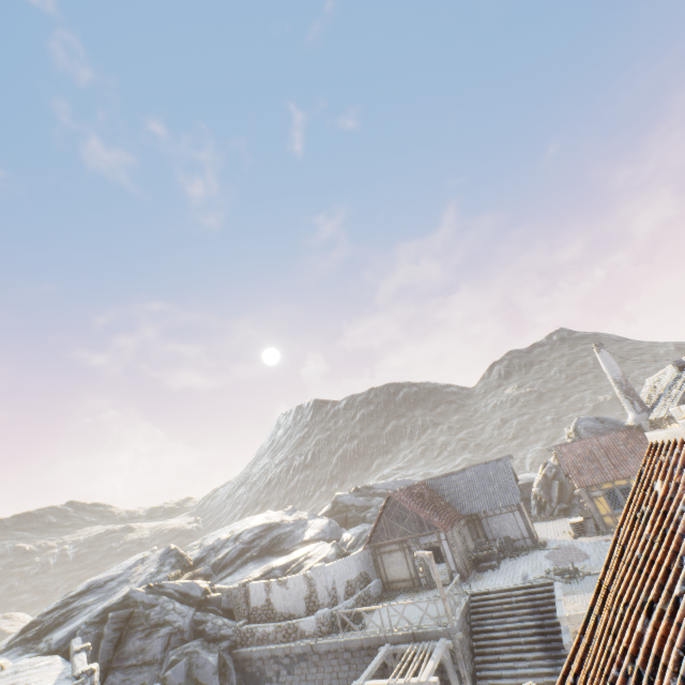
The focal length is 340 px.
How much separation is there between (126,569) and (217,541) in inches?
326

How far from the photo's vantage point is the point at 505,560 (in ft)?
75.3

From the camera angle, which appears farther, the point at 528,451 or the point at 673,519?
the point at 528,451

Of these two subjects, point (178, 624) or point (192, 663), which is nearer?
point (192, 663)

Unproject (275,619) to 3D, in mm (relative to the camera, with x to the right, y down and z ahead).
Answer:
(-4126, 17065, 21125)

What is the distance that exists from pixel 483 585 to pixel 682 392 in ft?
51.9

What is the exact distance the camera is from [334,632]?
60.7ft

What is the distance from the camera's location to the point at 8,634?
5766 cm

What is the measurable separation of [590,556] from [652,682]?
2083 cm

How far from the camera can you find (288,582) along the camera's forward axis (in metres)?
21.3

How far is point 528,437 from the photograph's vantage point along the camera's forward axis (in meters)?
77.9

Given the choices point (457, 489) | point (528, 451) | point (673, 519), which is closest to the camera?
point (673, 519)

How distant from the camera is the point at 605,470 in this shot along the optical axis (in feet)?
77.0

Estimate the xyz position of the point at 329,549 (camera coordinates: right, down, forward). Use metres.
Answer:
(-1.05, 16.19, 26.78)

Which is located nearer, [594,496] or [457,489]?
[594,496]

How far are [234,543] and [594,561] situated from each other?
29476mm

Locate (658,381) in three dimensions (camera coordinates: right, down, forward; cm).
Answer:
(2438, 301, 2641)

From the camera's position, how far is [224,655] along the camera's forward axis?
20.2 m

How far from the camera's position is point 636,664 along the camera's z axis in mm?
3984

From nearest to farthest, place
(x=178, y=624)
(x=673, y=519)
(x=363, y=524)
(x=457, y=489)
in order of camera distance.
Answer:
(x=673, y=519), (x=178, y=624), (x=457, y=489), (x=363, y=524)

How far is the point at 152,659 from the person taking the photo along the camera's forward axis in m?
19.4

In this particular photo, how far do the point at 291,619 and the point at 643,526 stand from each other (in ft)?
73.1

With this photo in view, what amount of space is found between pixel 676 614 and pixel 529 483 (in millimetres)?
38730
